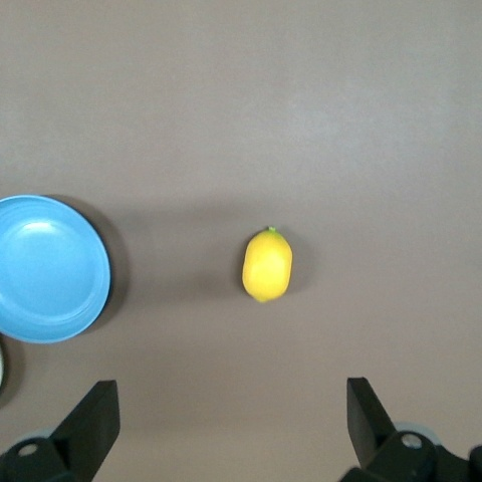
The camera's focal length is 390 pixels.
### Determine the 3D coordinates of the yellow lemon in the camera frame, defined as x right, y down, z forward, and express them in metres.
(0.009, 0.026, 0.448)

